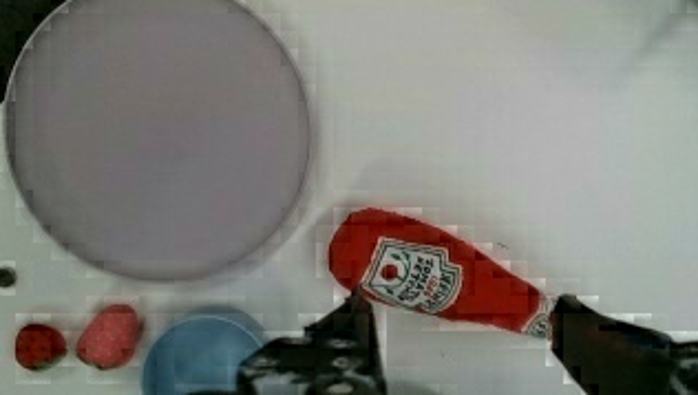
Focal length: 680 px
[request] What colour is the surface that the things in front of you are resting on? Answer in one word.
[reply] White
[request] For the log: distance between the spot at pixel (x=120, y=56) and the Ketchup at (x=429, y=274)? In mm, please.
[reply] Around 297 mm
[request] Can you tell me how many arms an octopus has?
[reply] Eight arms
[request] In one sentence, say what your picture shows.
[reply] Two dark gripper fingers are on either side of a red ketchup bottle on a white surface, with a round grey plate-like object, a blue cup or bowl and two small red strawberry-like items nearby.
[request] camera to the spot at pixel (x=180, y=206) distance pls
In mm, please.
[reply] Around 547 mm
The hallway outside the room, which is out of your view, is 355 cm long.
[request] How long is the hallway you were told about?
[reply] 355 cm
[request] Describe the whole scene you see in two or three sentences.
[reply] A red ketchup bottle, which looks like a soft toy, lies on a white surface between two dark gripper fingers. A large round greyish plate-like object is at the upper left. Below it are two small red objects that look like strawberries, and a round blue cup or bowl.
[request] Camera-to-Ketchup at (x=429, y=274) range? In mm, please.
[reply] Around 519 mm
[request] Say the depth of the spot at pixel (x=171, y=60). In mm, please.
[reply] Around 543 mm
